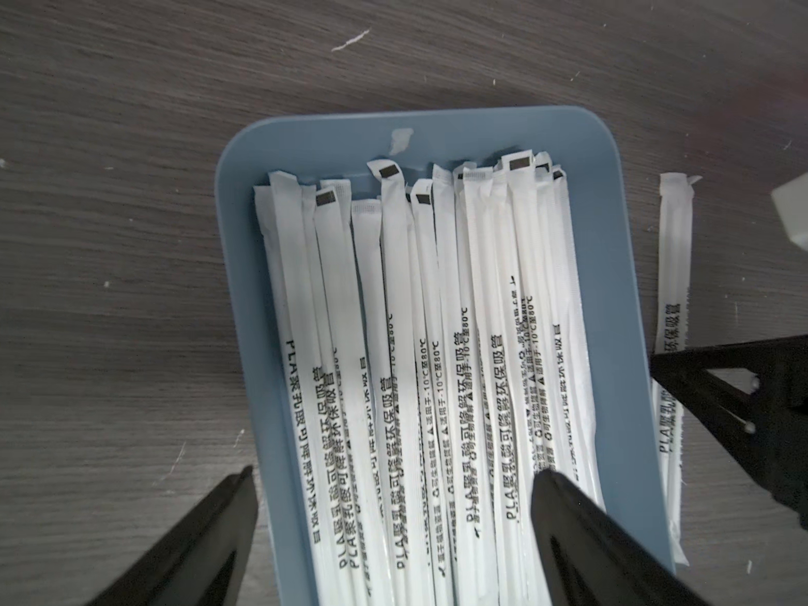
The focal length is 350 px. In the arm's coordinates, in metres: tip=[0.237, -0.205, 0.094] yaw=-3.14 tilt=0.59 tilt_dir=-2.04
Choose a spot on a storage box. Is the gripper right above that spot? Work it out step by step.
Storage box: pixel (318, 147)
Where the gripper would land: (340, 421)
Error right in the picture ≈ -0.012 m
Error up in the picture ≈ 0.117 m
Picture right, in the arm's axes = (cos(yaw), sin(yaw)) = (cos(-3.14), sin(-3.14)) = (-1.000, -0.002)
Picture up, in the arm's axes = (-sin(yaw), cos(yaw)) = (0.002, -1.000)
Move = error right × picture right + error up × picture up = -0.012 × (-1.000, -0.002) + 0.117 × (0.002, -1.000) = (0.012, -0.117) m
Goal = tip + move = (0.237, -0.205) + (0.012, -0.117) = (0.249, -0.322) m
Distance to move = √(0.012² + (-0.117)²) = 0.118 m
Lined up (within 0.02 m)? 0.118 ≥ 0.02, so no
